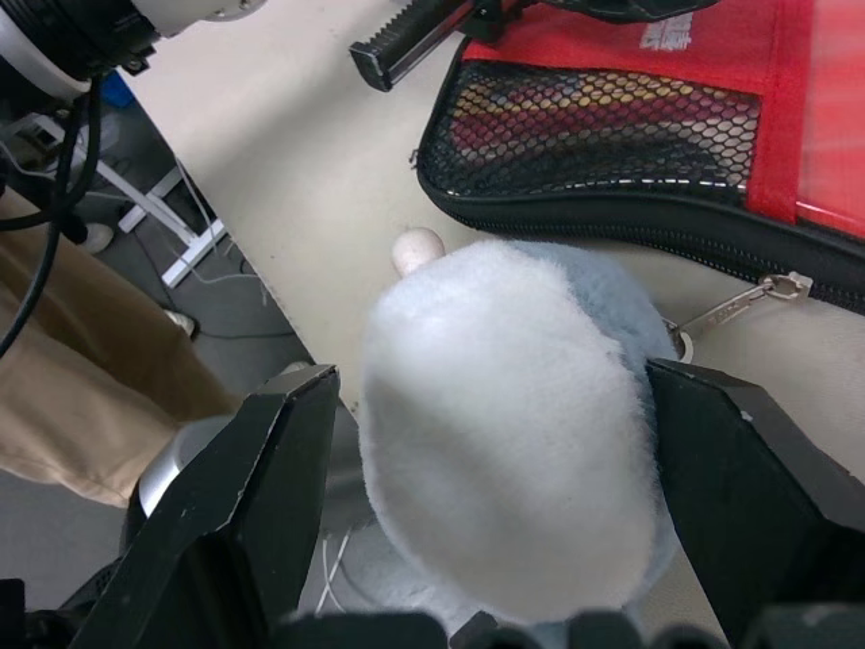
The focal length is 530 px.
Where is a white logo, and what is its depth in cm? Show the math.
Position in the image: (668, 34)
Opposite edges: (644, 32), (689, 32)
Size in pixels = 689 - 644 = 45 px
True size ≈ 1.5 cm
Depth = focal length · true size / size in pixels = 530 · 1.5 / 45 = 17.7 cm
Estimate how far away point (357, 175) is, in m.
0.245
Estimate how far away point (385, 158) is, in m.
0.242
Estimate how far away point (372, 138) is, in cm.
25.1
